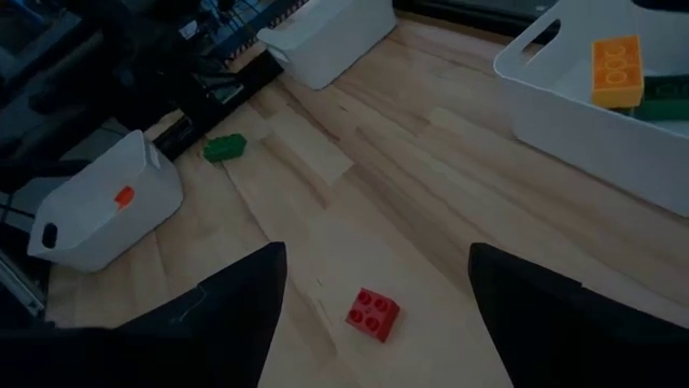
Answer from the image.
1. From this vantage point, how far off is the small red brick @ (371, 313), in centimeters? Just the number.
28.4
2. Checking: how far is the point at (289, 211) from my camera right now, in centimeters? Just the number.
41.7
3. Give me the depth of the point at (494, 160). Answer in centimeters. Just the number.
34.1
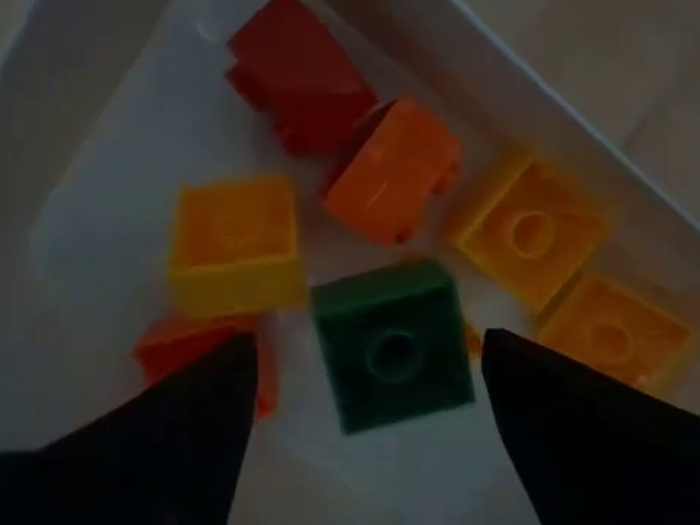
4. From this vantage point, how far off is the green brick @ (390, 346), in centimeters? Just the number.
11.7
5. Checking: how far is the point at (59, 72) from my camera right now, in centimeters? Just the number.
13.6
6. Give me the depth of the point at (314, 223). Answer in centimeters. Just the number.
15.6
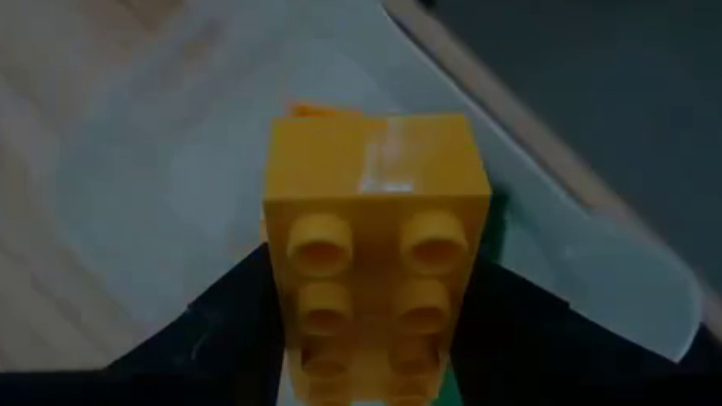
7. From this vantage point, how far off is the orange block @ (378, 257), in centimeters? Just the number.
8.0
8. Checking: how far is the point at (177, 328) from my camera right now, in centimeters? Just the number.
6.7
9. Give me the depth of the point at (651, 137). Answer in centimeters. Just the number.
105.9
